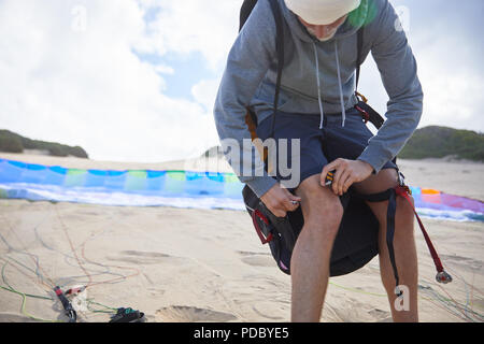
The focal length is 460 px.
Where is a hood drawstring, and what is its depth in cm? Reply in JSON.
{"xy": [339, 83], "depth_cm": 146.8}
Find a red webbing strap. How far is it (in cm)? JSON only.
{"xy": [424, 231], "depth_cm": 146.0}
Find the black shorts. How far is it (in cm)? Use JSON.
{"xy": [318, 139], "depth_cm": 150.0}
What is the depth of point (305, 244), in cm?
124.9
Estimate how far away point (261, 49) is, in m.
1.361
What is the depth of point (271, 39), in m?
1.361
